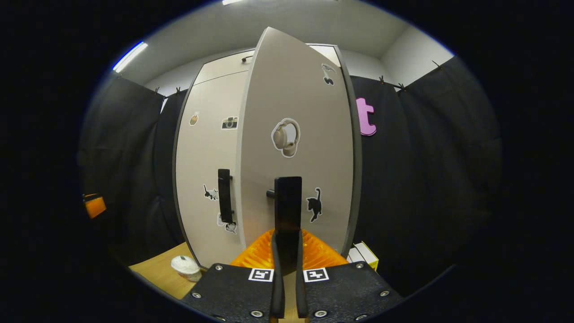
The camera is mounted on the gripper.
The depth of the surface at (x=259, y=152) is 0.16 m.
The surface at (x=239, y=100) appears at a camera distance of 0.18 m.
The distance of the surface at (x=259, y=152) from the surface at (x=338, y=150) is about 0.13 m.
